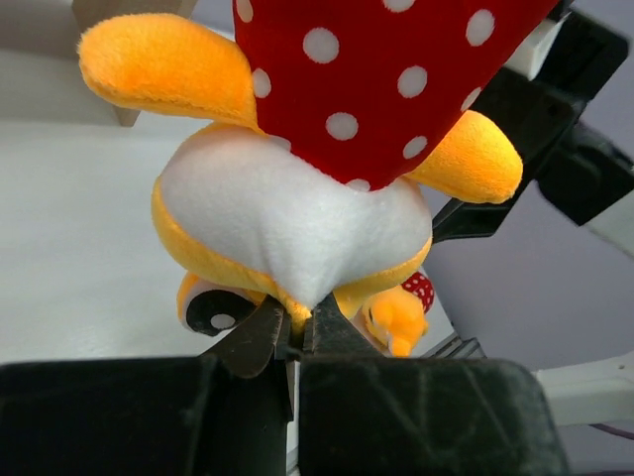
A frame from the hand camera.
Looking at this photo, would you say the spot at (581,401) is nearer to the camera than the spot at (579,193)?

no

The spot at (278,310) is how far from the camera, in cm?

around 10.7 cm

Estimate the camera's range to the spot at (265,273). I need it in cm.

around 10.9 cm

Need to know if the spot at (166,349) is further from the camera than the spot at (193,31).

yes

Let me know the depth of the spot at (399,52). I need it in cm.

around 8.0 cm

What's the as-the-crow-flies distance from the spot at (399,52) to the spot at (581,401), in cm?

around 47.9 cm

